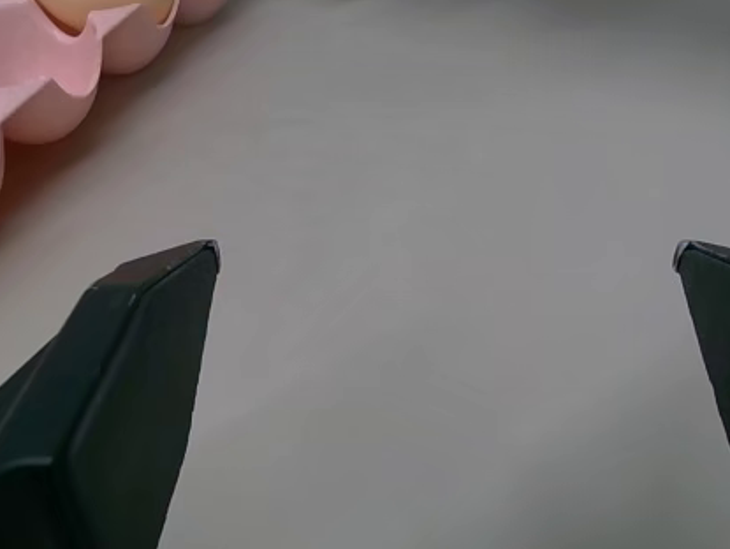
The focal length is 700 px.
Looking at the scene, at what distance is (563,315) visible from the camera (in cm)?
16.8

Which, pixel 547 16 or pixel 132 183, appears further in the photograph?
pixel 547 16

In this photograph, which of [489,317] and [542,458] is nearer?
[542,458]

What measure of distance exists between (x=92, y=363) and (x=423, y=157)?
0.524ft

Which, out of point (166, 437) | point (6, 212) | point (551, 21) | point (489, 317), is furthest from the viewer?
point (551, 21)

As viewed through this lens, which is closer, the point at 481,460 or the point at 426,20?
the point at 481,460

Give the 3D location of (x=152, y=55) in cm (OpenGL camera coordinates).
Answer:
(-7.7, 7.9, -24.8)

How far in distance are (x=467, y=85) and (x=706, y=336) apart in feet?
0.53

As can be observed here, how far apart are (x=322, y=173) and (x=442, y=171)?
3.7 cm

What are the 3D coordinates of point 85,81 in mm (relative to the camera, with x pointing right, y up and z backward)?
(-88, 61, -215)

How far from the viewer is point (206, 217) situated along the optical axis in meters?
0.20

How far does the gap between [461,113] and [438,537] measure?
14.1 cm

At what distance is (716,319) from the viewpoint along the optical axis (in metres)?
0.09

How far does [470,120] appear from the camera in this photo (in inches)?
8.86

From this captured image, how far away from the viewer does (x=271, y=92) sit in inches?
9.57

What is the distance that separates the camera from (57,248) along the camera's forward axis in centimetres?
19.6

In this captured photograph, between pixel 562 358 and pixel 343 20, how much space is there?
0.578ft

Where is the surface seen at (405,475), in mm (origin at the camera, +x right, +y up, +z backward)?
(8, -41, -143)

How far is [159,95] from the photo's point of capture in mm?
246

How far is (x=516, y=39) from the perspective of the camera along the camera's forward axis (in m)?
0.26

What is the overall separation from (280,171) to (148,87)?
0.07 m

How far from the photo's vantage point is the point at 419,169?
210 mm

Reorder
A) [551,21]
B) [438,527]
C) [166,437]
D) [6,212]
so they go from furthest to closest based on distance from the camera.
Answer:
[551,21], [6,212], [438,527], [166,437]
